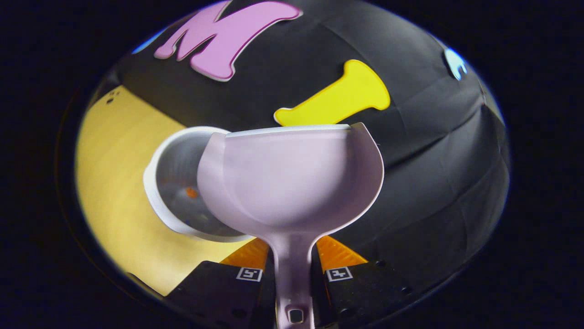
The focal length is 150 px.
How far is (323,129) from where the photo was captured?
0.171 m

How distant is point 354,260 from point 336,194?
0.086 meters

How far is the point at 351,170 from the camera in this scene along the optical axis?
15.7 centimetres

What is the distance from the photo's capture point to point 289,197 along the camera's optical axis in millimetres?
154

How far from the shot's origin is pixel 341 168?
159 millimetres

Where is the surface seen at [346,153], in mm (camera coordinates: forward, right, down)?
(163, 64, -20)

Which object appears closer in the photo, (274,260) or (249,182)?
(274,260)

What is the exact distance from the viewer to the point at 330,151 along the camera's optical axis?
16.5 cm

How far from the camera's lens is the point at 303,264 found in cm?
8.1

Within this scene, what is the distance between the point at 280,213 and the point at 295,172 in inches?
2.10

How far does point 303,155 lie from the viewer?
0.166 metres

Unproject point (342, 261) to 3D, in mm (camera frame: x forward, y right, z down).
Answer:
(76, 34, 72)

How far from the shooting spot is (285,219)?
14.4 centimetres

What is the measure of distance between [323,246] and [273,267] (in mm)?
46

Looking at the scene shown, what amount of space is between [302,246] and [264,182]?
89 millimetres

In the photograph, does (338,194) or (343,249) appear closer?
(343,249)
